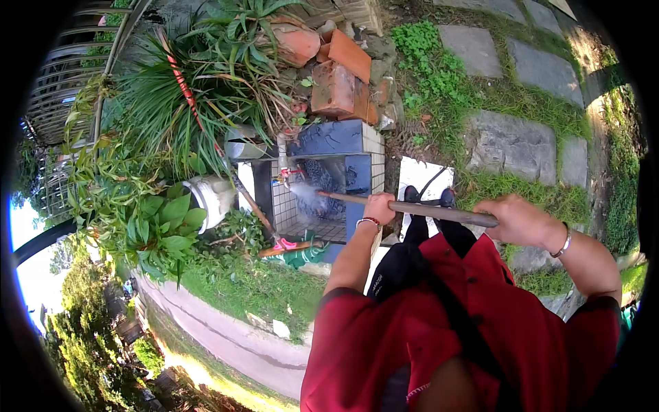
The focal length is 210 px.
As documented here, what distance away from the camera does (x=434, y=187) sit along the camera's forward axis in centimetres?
122.8

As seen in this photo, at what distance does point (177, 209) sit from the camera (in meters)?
0.733

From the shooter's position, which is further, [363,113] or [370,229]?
[363,113]

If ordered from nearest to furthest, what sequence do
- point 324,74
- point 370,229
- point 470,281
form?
1. point 470,281
2. point 370,229
3. point 324,74

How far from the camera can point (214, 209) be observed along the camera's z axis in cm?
94.0

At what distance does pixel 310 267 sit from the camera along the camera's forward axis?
1550mm

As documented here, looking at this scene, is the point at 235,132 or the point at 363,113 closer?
the point at 235,132

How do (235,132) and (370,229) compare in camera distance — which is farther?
(235,132)

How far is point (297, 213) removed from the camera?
1329 millimetres

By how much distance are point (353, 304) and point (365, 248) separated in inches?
6.99

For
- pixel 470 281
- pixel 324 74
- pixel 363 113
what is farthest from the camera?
pixel 363 113

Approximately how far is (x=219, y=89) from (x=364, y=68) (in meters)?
0.579

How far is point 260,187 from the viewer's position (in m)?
1.109

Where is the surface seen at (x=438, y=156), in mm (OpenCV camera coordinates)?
(651, -304, 1166)

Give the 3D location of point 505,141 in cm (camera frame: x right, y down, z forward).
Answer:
(118.3, -44.7, 103.9)

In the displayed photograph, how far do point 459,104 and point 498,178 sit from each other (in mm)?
548

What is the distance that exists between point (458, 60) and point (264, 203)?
153.8cm

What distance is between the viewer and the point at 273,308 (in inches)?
71.46

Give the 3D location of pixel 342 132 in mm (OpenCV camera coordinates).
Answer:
(31, -253, 694)

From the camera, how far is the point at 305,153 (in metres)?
0.773

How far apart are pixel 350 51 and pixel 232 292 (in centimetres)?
237.6

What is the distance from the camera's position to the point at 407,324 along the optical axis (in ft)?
0.716

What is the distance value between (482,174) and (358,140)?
994 millimetres
